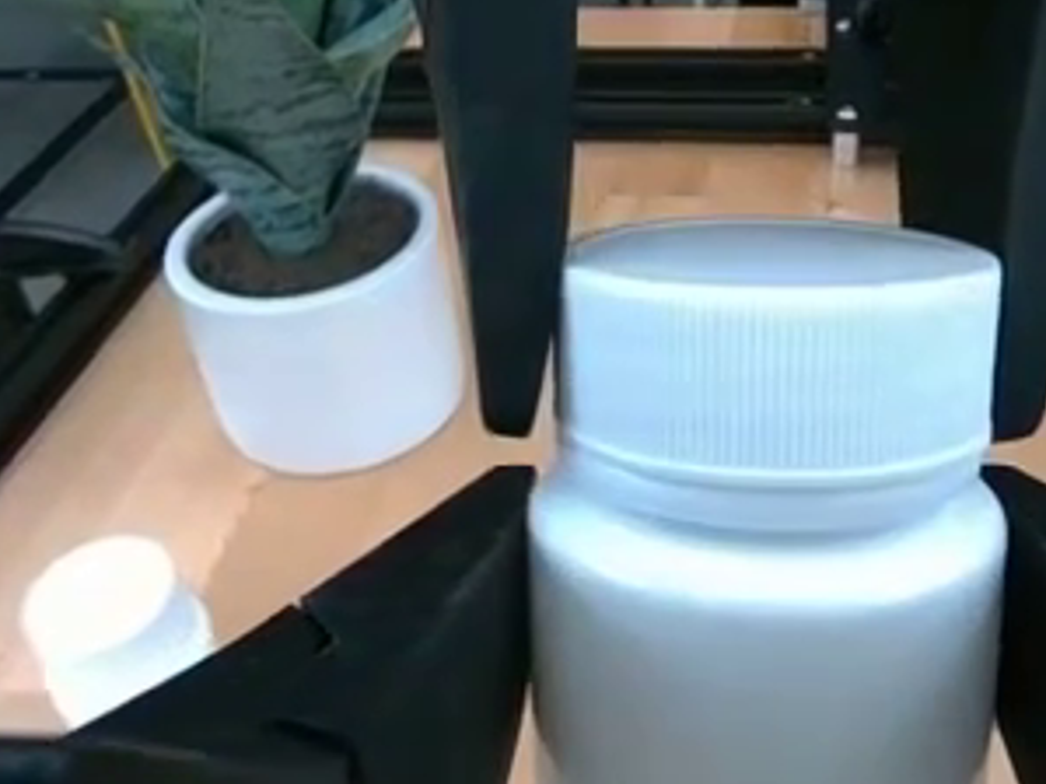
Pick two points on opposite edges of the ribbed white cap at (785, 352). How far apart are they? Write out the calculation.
Real span: about 3.3 cm
Edges: (561, 345), (991, 360)
Span in the image = sqrt((991 - 561)^2 + (360 - 345)^2) = 430 px
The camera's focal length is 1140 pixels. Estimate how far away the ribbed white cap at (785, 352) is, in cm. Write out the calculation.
Distance = focal length * real span / span in the image = 1140 * 3.3 / 430 = 8.7 cm
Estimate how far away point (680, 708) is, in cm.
8.5
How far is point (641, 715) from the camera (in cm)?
8.7
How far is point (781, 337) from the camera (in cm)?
8.0
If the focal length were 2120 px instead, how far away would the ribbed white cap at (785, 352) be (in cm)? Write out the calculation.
Distance = focal length * real span / span in the image = 2120 * 3.3 / 430 = 16.3 cm
